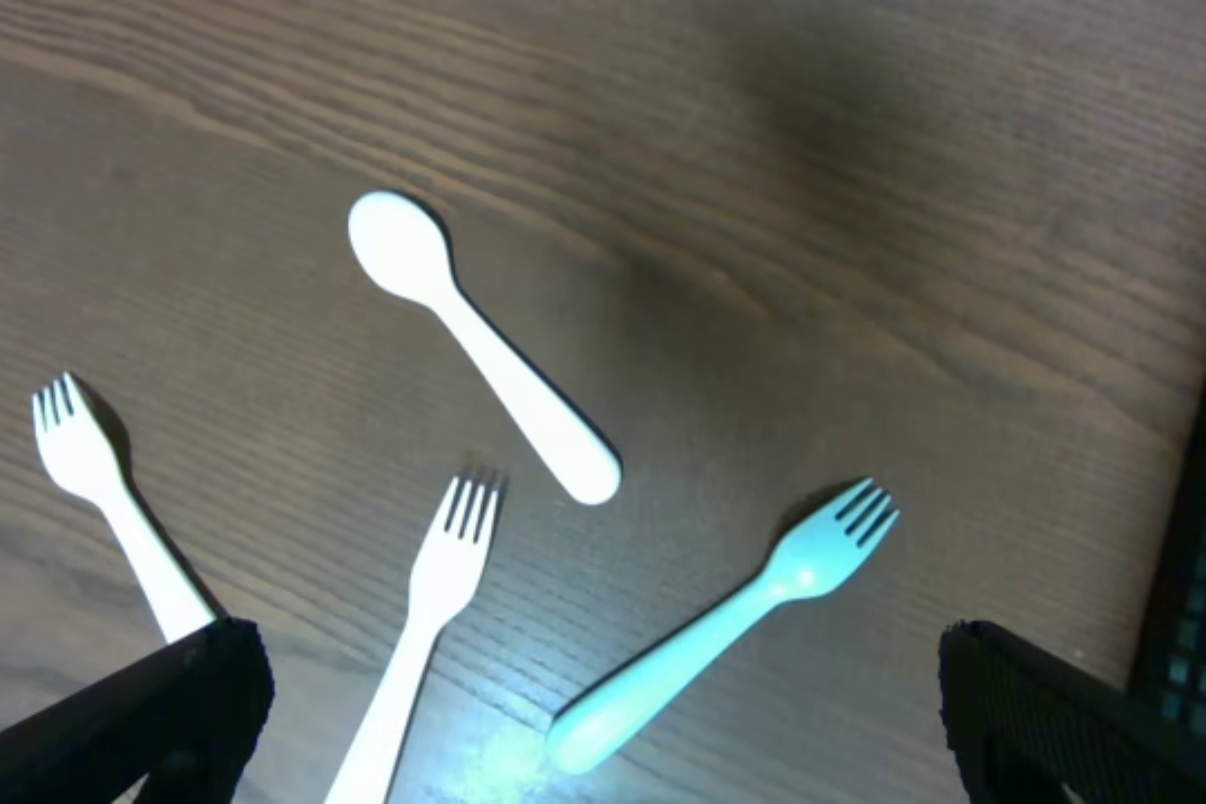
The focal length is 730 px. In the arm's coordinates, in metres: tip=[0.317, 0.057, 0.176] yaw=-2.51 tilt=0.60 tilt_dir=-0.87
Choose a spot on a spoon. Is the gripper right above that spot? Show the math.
Spoon: at (398, 242)
Spot straight below the gripper: (614, 558)
Offset right in the image ≈ -0.089 m
Offset up in the image ≈ 0.126 m
Image right, in the arm's axes = (cos(yaw), sin(yaw)) = (cos(-2.51), sin(-2.51)) = (-0.807, -0.590)
Image up, in the arm's axes = (-sin(yaw), cos(yaw)) = (0.590, -0.807)
Move = offset right × image right + offset up × image up = -0.089 × (-0.807, -0.590) + 0.126 × (0.590, -0.807) = (0.146, -0.049) m
New position = tip + move = (0.317, 0.057) + (0.146, -0.049) = (0.463, 0.008) m
Length of the move = √(0.146² + (-0.049)²) = 0.154 m
Lined up (within 0.02 m)? 0.154 ≥ 0.02, so no
